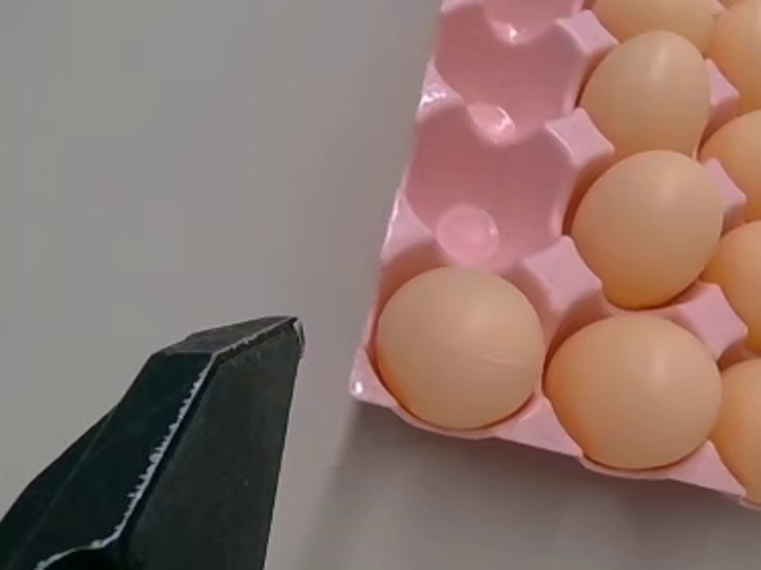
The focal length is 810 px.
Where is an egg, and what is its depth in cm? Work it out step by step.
Location: (633, 383)
Edge pixels: (565, 427), (710, 354)
Size in pixels = √((710 - 565)² + (427 - 354)²) = 162 px
Real size ≈ 4.0 cm
Distance = focal length · real size / size in pixels = 810 · 4.0 / 162 = 20.0 cm
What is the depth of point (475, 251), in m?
0.23
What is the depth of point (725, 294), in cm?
22.7
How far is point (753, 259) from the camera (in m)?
0.23
